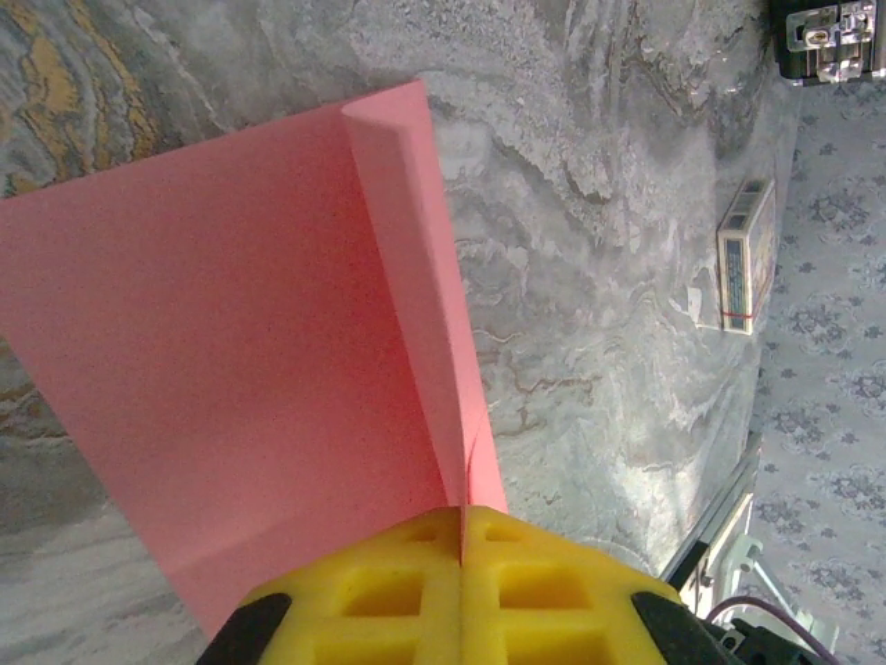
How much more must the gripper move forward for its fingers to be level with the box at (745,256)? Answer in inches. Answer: Roughly 10.1in.
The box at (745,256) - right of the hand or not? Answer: Yep.
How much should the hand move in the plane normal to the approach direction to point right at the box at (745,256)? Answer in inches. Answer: Right 7.1in / down 1.2in.
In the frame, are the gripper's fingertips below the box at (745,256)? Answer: Yep.
